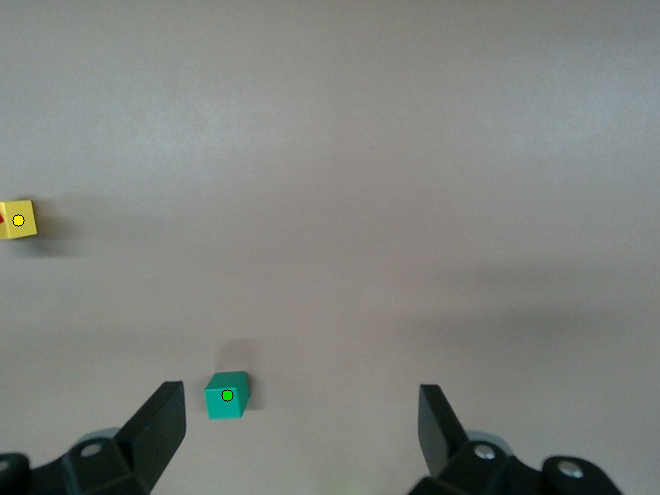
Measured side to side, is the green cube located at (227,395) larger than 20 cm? No
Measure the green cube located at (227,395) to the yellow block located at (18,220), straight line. Around 38.0 cm
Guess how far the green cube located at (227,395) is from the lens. Around 57.0 cm
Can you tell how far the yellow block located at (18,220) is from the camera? Around 54.7 cm
